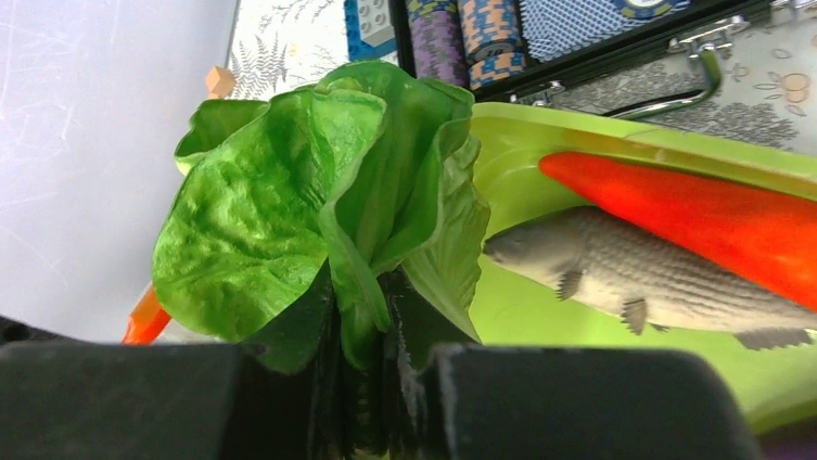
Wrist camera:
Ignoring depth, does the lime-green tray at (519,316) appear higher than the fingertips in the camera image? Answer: no
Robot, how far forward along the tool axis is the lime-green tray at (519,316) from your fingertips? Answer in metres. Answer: 0.073 m
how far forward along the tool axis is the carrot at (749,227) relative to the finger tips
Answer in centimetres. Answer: 4.5 cm
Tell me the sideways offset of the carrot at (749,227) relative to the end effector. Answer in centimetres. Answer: right 17.4 cm
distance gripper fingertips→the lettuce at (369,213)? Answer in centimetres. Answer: 4.4 cm
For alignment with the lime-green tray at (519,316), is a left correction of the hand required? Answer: no
